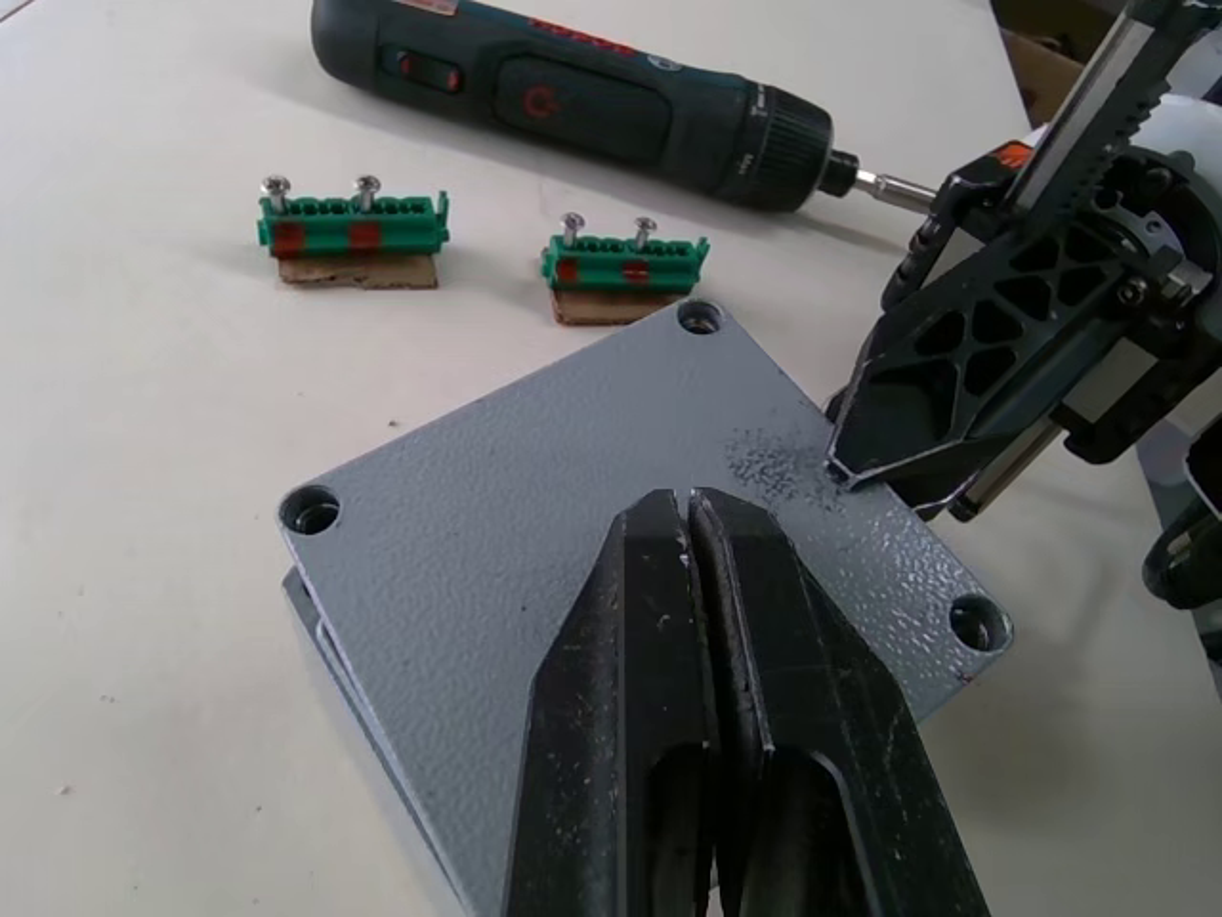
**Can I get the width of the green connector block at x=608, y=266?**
Around 1.5 centimeters, I'd say.

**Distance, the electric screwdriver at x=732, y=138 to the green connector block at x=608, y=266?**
About 7.0 centimeters.

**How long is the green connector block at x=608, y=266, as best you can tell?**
4.7 centimeters, roughly.

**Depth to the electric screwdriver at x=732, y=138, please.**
It's about 24.4 centimeters away.

